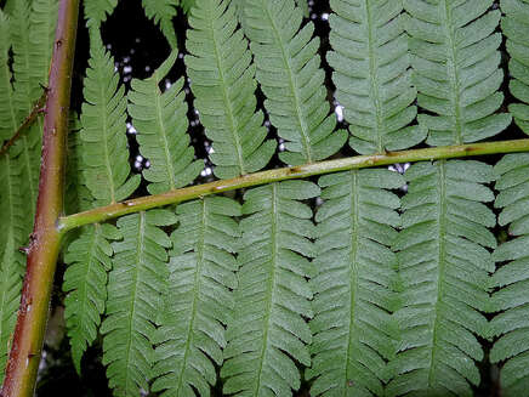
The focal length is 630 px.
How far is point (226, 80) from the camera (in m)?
0.218
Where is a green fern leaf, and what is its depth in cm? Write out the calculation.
Pixel: (104, 130)
Edges: (97, 30), (109, 203)
Size in the image = √((109 − 97)² + (203 − 30)²) = 173 px
True size ≈ 6.3 cm
Distance = focal length × true size / size in the image = 630 × 6.3 / 173 = 22.9 cm
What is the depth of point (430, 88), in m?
0.204
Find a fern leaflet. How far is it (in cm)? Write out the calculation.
Pixel: (86, 285)
Edges: (77, 369), (96, 225)
Size in the image = √((96 − 77)² + (369 − 225)²) = 145 px
True size ≈ 5.3 cm
Distance = focal length × true size / size in the image = 630 × 5.3 / 145 = 23.0 cm
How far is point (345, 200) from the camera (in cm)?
21.1
